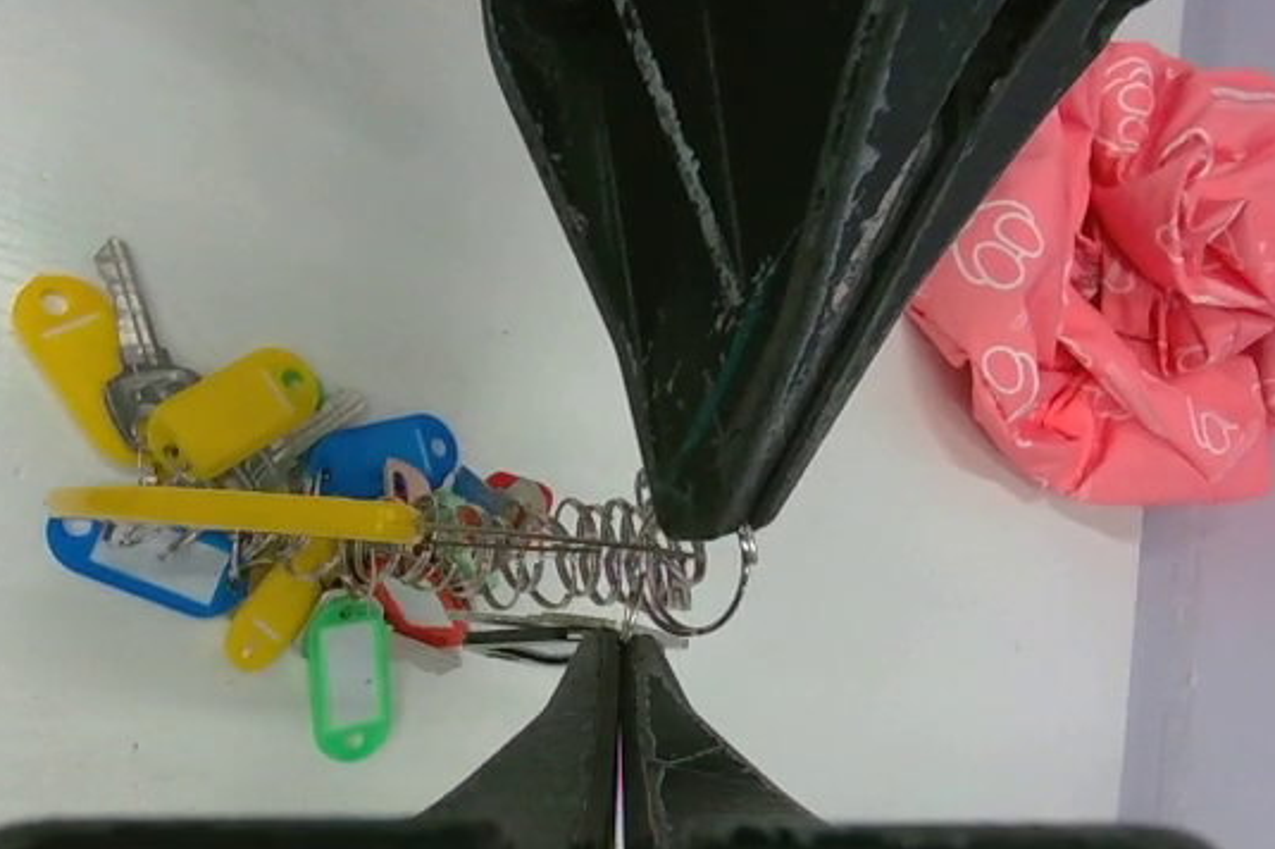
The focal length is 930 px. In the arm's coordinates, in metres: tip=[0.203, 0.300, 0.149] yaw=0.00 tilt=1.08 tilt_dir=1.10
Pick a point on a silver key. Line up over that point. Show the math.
Silver key: at (148, 377)
Spot straight below the gripper: (301, 613)
Offset right in the image ≈ -0.037 m
Offset up in the image ≈ 0.060 m
Image right, in the arm's axes = (cos(yaw), sin(yaw)) = (cos(0.00), sin(0.00)) = (1.000, 0.000)
Image up, in the arm's axes = (-sin(yaw), cos(yaw)) = (0.000, 1.000)
Move = offset right × image right + offset up × image up = -0.037 × (1.000, 0.000) + 0.060 × (0.000, 1.000) = (-0.037, 0.060) m
Goal = tip + move = (0.203, 0.300) + (-0.037, 0.060) = (0.166, 0.360) m
Distance to move = √((-0.037)² + 0.060²) = 0.070 m
Already lined up (within 0.02 m)? 0.070 ≥ 0.02, so no
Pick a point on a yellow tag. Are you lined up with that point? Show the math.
Yellow tag: at (244, 406)
Spot straight below the gripper: (301, 613)
Offset right in the image ≈ -0.016 m
Offset up in the image ≈ 0.054 m
Image right, in the arm's axes = (cos(yaw), sin(yaw)) = (cos(0.00), sin(0.00)) = (1.000, 0.000)
Image up, in the arm's axes = (-sin(yaw), cos(yaw)) = (0.000, 1.000)
Move = offset right × image right + offset up × image up = -0.016 × (1.000, 0.000) + 0.054 × (0.000, 1.000) = (-0.016, 0.054) m
Goal = tip + move = (0.203, 0.300) + (-0.016, 0.054) = (0.187, 0.354) m
Distance to move = √((-0.016)² + 0.054²) = 0.056 m
Lined up (within 0.02 m)? 0.056 ≥ 0.02, so no
